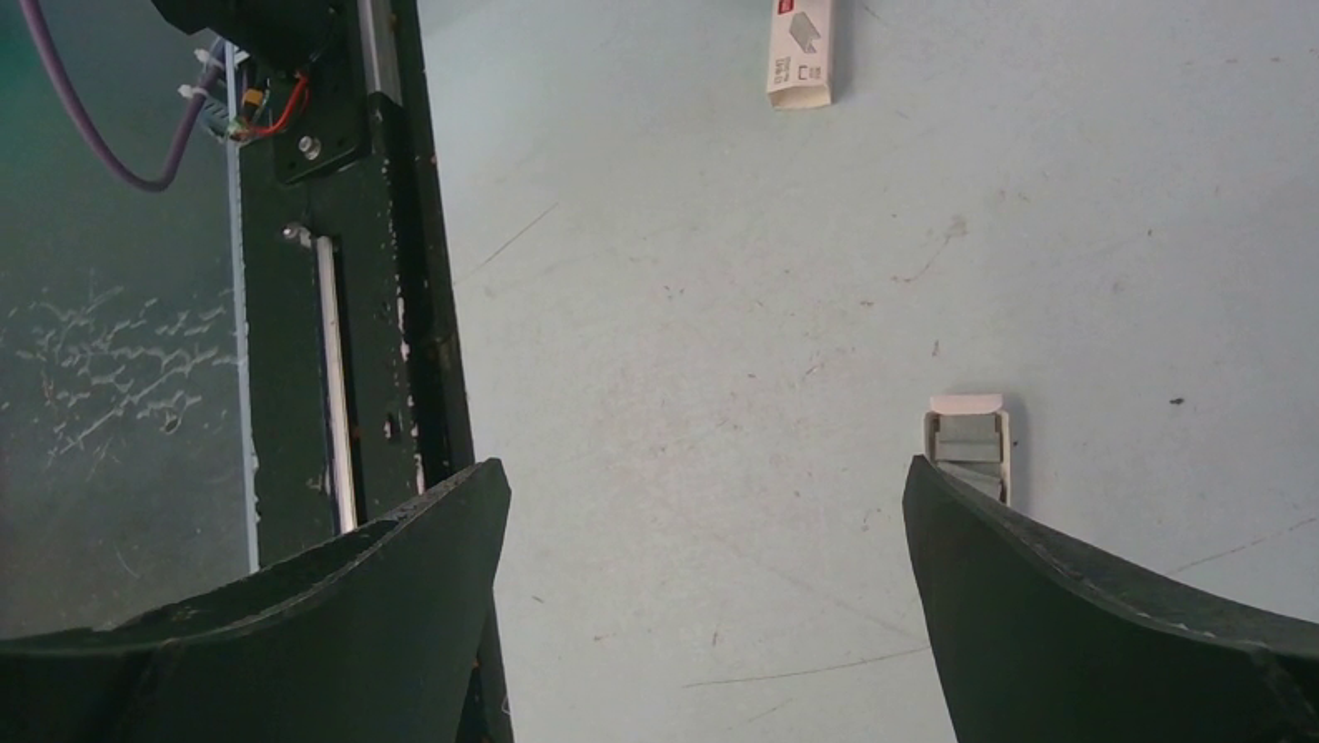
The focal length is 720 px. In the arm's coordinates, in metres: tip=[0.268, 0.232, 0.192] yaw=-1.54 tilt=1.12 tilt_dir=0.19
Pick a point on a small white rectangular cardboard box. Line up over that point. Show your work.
Small white rectangular cardboard box: at (799, 42)
Where the gripper would land: (834, 514)
Offset right in the image: about -0.004 m
Offset up in the image: about 0.223 m
Image right, in the arm's axes = (cos(yaw), sin(yaw)) = (cos(-1.54), sin(-1.54)) = (0.031, -1.000)
Image up, in the arm's axes = (-sin(yaw), cos(yaw)) = (1.000, 0.031)
Move = offset right * image right + offset up * image up = -0.004 * (0.031, -1.000) + 0.223 * (1.000, 0.031) = (0.223, 0.011) m
Target = tip + move = (0.268, 0.232) + (0.223, 0.011) = (0.491, 0.243) m
Length of the move = sqrt(0.223^2 + 0.011^2) = 0.223 m
Lined up to begin with (within 0.02 m)? 0.223 >= 0.02, so no
